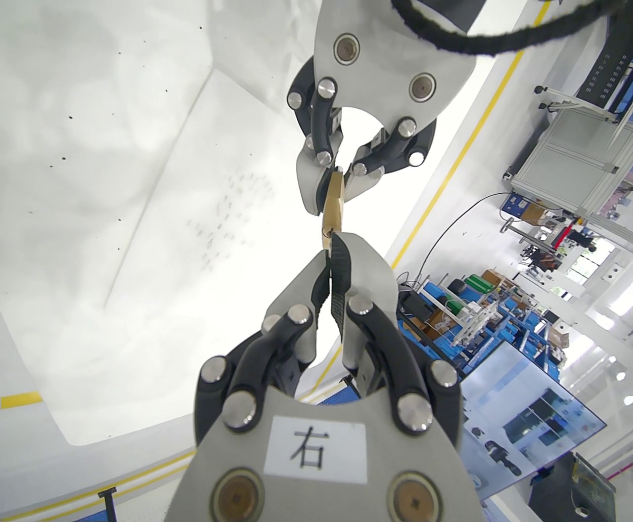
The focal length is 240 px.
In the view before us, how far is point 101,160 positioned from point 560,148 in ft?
11.52

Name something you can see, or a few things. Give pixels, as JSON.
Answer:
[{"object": "lock", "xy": [335, 205]}]

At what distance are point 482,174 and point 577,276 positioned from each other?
5293 millimetres

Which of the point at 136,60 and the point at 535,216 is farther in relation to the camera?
the point at 535,216

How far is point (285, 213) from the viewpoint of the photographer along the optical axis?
32.5 centimetres

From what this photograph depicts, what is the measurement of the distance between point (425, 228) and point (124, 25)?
2.43 m

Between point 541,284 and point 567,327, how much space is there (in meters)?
1.07

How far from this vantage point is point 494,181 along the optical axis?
2591 mm

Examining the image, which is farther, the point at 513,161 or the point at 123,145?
the point at 513,161

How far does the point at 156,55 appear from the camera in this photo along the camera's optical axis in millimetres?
169

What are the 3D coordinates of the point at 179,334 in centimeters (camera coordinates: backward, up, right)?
(-34.6, -13.1, -22.1)

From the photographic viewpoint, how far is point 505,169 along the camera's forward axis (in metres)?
2.58

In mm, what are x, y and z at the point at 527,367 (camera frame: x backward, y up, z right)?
(-1713, -906, 1547)

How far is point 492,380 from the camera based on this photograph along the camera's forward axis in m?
1.86

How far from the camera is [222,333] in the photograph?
15.60 inches

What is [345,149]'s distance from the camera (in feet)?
1.05

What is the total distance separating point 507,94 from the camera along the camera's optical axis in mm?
1794

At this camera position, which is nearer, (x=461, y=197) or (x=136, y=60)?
(x=136, y=60)
